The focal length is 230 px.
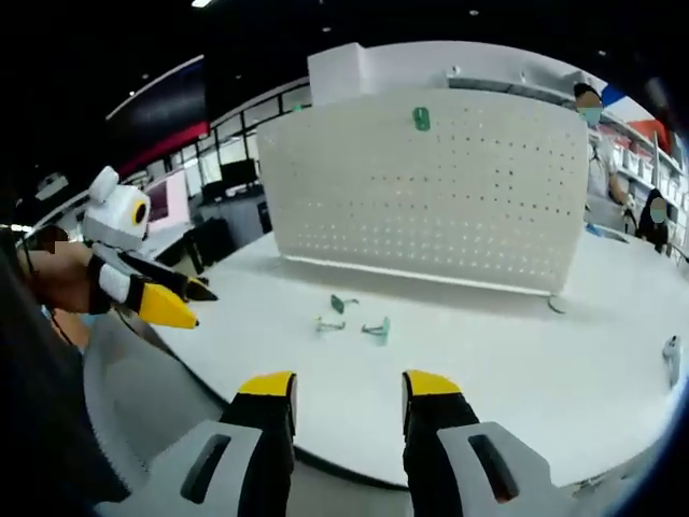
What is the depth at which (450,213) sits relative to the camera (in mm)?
376

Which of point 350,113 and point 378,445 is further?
point 350,113

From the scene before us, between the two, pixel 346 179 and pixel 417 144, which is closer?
pixel 417 144

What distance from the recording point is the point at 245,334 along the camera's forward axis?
14.33 inches

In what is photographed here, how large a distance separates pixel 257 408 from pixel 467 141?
1.374 feet

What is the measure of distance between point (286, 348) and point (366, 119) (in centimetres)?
42.0

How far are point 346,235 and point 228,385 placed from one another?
0.377m

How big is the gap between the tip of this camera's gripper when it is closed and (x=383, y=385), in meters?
0.164

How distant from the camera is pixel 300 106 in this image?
3.125 metres

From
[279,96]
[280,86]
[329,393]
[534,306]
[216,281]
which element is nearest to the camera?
[329,393]

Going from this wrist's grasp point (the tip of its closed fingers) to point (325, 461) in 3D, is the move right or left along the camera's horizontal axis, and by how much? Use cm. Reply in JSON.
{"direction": "left", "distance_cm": 3.5}

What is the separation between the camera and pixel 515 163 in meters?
0.276

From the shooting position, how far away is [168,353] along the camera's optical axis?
327 millimetres

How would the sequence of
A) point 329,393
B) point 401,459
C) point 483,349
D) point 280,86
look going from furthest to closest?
point 280,86 → point 483,349 → point 329,393 → point 401,459

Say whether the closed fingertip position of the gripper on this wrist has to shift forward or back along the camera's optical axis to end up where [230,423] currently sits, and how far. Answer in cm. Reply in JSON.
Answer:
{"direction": "back", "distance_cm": 7.2}

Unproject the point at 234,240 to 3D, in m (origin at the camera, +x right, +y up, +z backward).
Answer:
(-1.391, 0.319, -2.520)

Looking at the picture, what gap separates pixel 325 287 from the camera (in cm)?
47.8

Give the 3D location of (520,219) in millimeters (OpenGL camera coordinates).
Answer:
(304, 85, -314)

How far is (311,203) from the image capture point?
1.641 feet

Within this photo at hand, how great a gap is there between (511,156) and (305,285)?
0.480 meters

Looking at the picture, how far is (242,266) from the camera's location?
61.7 centimetres

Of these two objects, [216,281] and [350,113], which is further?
[216,281]

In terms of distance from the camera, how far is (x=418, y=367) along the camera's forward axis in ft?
0.903

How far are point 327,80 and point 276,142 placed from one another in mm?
2661

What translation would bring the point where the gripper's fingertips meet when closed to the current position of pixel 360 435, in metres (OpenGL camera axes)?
(0.001, -0.129, -0.072)

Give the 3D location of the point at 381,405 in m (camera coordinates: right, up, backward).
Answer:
(0.039, -0.164, -0.232)

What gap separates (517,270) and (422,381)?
1.321 feet
